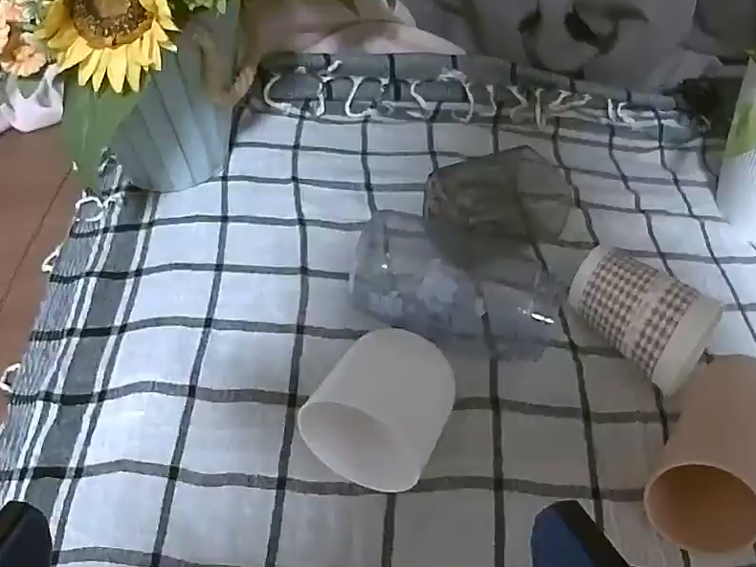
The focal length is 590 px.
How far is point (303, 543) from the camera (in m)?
0.29
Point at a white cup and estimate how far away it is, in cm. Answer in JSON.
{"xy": [374, 417], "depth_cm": 26.3}
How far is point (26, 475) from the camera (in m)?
0.32
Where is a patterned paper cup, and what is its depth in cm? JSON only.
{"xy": [661, 322], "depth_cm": 29.9}
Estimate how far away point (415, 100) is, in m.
0.53
